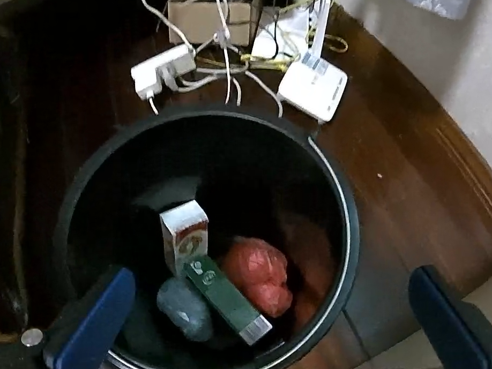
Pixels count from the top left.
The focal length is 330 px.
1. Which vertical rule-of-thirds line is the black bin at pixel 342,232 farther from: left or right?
left
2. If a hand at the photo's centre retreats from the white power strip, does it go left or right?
right
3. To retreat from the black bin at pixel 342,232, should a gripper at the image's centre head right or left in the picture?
left
